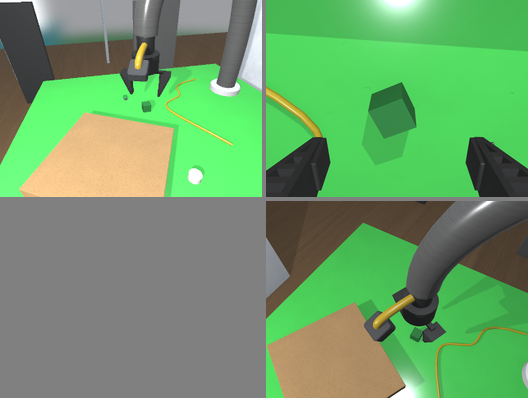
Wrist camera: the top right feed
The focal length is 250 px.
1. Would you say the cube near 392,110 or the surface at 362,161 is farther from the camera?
the surface at 362,161
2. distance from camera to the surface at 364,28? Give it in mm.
approximately 147 mm
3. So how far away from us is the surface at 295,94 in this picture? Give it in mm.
approximately 169 mm
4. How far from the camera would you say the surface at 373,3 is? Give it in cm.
approximately 14.0 cm
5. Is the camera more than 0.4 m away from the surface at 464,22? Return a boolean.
false
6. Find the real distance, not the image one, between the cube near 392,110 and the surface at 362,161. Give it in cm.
approximately 6.9 cm
